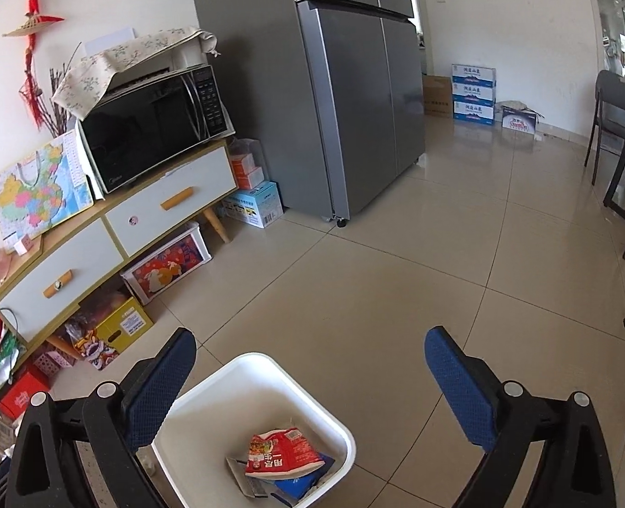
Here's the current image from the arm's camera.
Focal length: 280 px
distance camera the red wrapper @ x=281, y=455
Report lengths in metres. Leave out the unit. 0.418
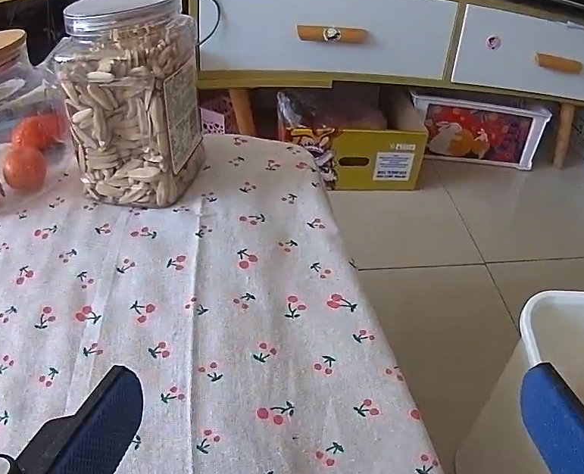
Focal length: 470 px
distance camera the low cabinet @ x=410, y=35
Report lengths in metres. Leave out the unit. 0.793
